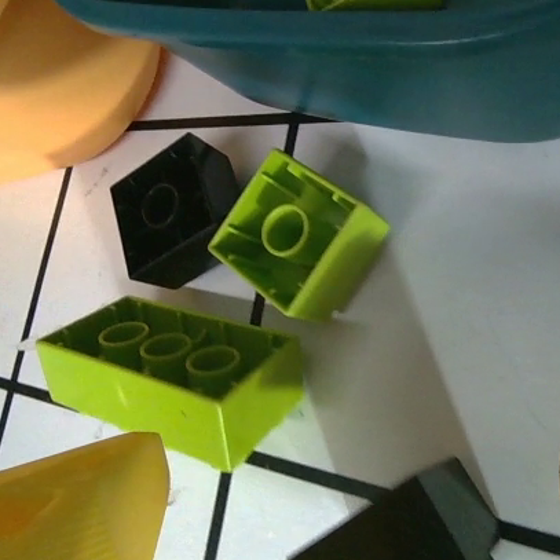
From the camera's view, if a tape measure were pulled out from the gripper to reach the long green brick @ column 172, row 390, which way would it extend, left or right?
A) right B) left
B) left
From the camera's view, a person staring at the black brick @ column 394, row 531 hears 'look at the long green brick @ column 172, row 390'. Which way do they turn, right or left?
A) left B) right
A) left
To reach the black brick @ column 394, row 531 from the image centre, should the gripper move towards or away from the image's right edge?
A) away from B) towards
B) towards
